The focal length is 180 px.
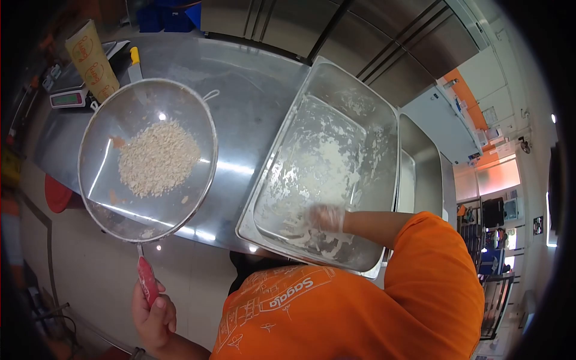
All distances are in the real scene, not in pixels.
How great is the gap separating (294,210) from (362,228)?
0.181m

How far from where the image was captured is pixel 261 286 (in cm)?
31.7

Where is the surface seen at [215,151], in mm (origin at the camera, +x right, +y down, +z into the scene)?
(-79, -45, 209)

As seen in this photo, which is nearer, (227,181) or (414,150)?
(227,181)

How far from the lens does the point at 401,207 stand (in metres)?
0.661

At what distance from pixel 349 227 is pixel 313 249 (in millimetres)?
135

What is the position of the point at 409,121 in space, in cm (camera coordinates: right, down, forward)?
(52.8, -27.5, 58.4)

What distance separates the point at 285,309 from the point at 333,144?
0.484m

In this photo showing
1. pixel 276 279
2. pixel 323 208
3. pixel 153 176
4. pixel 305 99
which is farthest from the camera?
pixel 305 99

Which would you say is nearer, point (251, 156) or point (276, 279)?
point (276, 279)

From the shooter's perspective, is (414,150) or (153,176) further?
(414,150)

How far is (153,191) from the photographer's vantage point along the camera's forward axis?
0.223m

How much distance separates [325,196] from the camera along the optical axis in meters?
0.503

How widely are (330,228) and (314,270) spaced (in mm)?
152

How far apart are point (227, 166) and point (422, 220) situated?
437 mm

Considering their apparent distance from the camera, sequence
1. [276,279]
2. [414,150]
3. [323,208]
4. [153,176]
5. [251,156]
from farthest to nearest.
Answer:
[414,150] > [251,156] > [323,208] > [276,279] > [153,176]

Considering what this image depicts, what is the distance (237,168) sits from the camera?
1.470 ft

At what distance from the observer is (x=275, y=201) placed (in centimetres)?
46.1

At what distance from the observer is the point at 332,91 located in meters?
0.530

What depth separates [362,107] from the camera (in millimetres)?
534

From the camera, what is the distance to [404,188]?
67.2cm

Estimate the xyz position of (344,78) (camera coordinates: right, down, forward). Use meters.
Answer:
(0.194, -0.338, 0.470)

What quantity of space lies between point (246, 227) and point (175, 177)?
134 millimetres
